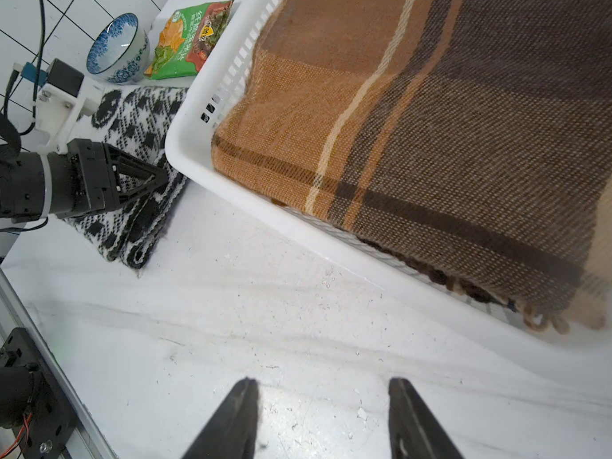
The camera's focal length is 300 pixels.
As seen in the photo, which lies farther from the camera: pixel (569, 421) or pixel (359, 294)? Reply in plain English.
When pixel (569, 421) and pixel (359, 294) are compared by camera distance, the farther is pixel (359, 294).
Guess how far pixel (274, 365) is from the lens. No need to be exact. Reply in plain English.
From where the picture was taken, pixel (274, 365) is about 287 mm away.
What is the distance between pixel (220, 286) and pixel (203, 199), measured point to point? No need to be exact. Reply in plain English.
The 3D distance between pixel (220, 286) and pixel (203, 199) comes to 115 mm.
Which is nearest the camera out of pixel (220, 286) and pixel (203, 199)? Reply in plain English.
Looking at pixel (220, 286) and pixel (203, 199), what sits nearer the lens is pixel (220, 286).
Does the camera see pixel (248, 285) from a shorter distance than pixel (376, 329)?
no
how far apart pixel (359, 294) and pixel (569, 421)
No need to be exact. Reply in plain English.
Pixel (359, 294) and pixel (569, 421) sit about 164 mm from each other.
